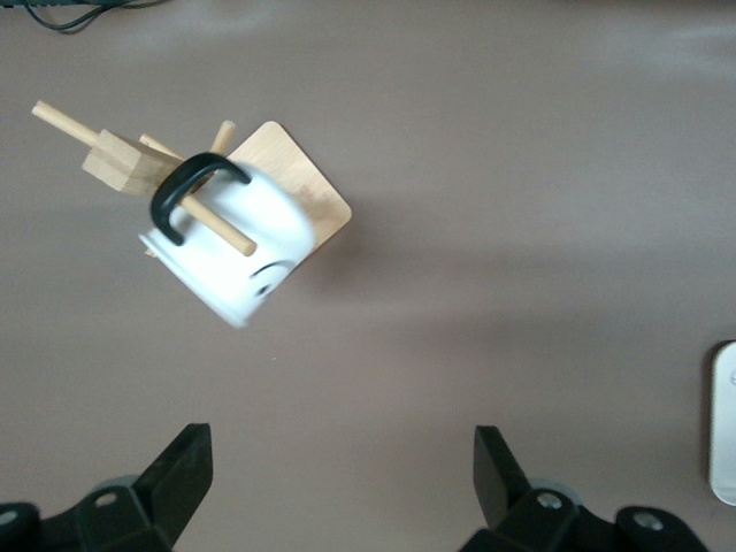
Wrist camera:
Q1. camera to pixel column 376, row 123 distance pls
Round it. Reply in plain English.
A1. Pixel column 376, row 123 has a depth from the camera of 56 centimetres.

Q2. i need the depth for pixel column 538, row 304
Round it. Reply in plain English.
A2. The range from the camera to pixel column 538, row 304 is 58 centimetres.

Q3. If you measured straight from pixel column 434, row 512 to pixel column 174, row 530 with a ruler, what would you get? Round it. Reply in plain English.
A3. From pixel column 434, row 512 to pixel column 174, row 530 it is 56 centimetres.

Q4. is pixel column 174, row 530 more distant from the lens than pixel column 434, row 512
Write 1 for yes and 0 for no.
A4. 0

